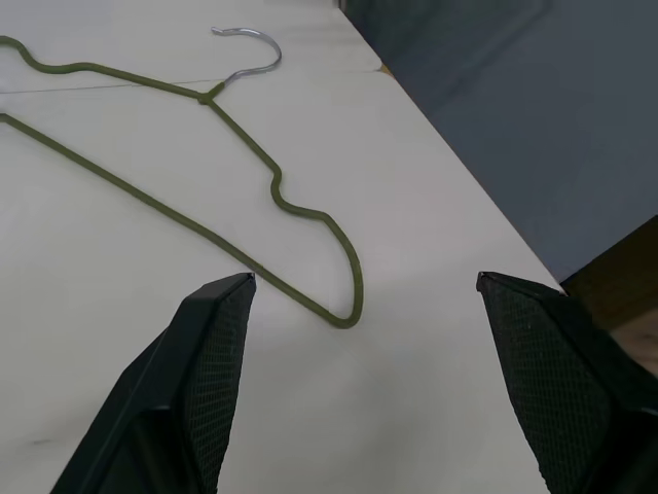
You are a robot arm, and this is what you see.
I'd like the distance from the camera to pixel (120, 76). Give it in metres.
I'd estimate 0.241 metres.
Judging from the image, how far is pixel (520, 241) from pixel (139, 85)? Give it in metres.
Around 0.248 metres, point to point.
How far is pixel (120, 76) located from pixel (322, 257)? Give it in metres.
The distance is about 0.169 metres.
